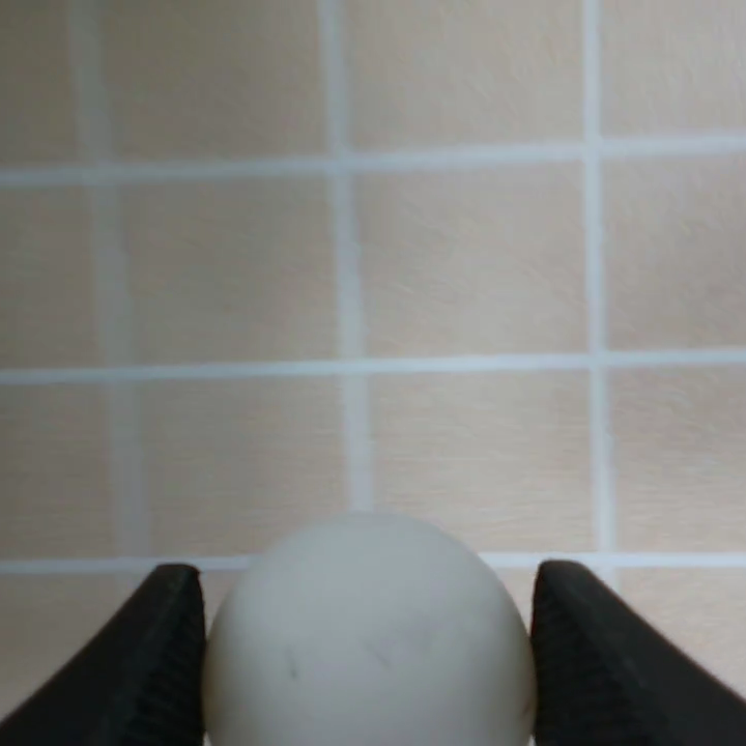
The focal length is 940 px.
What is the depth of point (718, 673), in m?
0.177
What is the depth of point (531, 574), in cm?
17.8
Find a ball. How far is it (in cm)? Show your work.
Location: (367, 654)
Edge pixels: (211, 629), (524, 629)
Size in pixels = 524 - 211 = 313 px
True size ≈ 3.6 cm
Depth = focal length · true size / size in pixels = 940 · 3.6 / 313 = 10.8 cm
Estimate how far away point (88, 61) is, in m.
0.173
